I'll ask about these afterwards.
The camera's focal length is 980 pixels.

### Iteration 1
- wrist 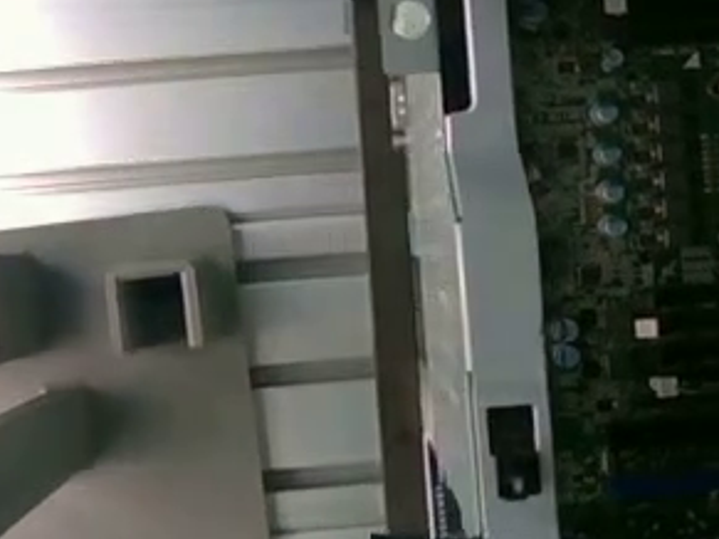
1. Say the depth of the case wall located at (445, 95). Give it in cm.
22.1
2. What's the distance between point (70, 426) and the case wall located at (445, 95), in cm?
19.9
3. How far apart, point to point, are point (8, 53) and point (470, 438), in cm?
25.4

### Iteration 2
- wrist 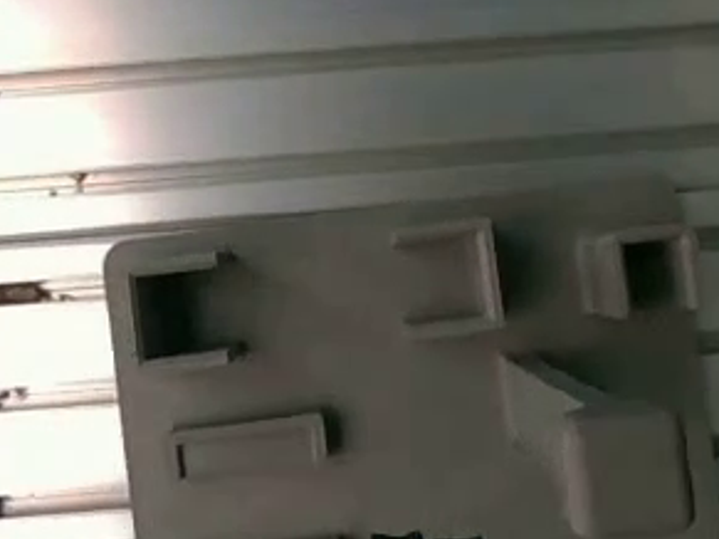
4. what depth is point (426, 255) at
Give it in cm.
36.5
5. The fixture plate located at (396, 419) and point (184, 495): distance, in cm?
8.3
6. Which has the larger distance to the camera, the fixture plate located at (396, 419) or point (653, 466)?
fixture plate located at (396, 419)

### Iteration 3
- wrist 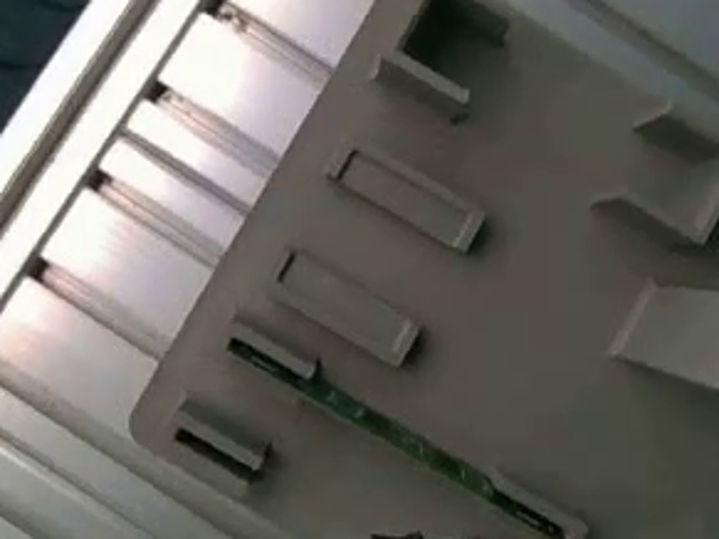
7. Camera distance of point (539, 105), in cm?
36.4
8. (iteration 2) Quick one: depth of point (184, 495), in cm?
36.6

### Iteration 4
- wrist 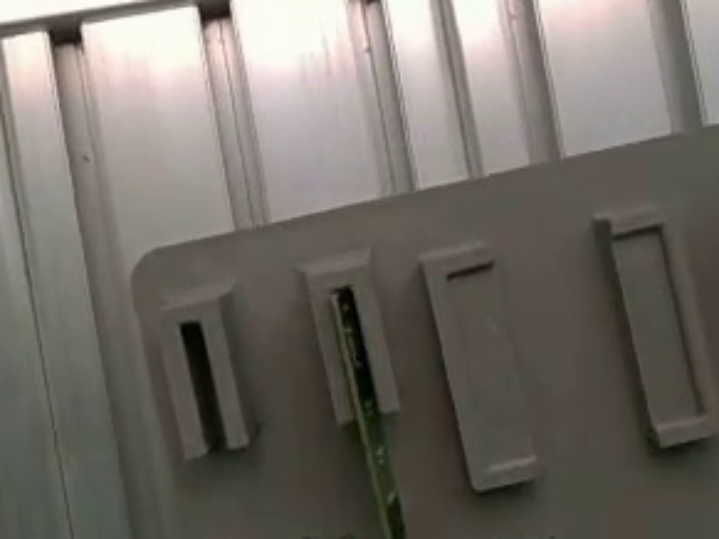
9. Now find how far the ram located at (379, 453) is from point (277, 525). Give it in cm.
3.5

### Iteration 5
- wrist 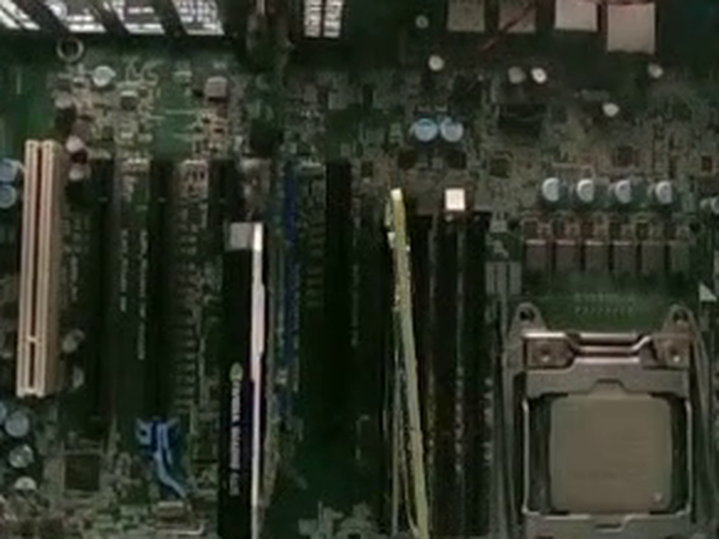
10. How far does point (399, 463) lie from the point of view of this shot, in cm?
34.7

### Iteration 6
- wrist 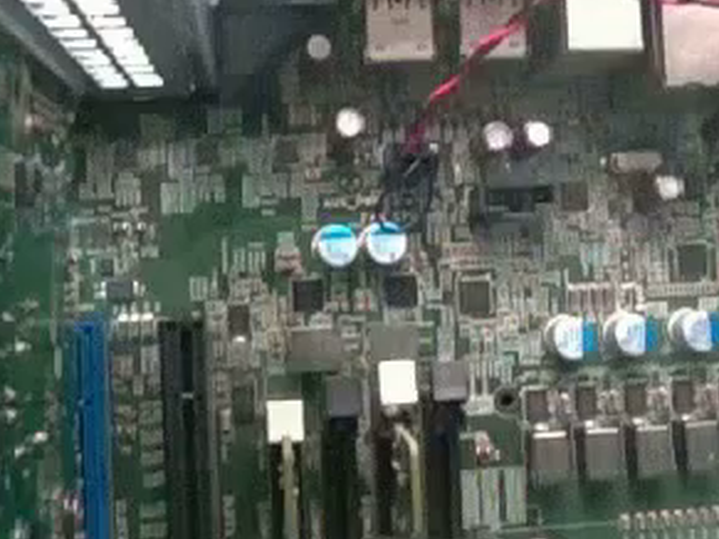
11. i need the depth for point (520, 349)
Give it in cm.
19.9
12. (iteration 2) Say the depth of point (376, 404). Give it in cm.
36.7
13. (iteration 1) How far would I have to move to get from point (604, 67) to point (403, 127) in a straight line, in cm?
8.0
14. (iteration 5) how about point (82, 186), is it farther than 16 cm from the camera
Yes.
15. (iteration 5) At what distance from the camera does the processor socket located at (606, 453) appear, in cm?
34.5
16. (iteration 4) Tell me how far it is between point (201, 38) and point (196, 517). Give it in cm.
12.4
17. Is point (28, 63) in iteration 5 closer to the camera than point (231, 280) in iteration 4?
No.
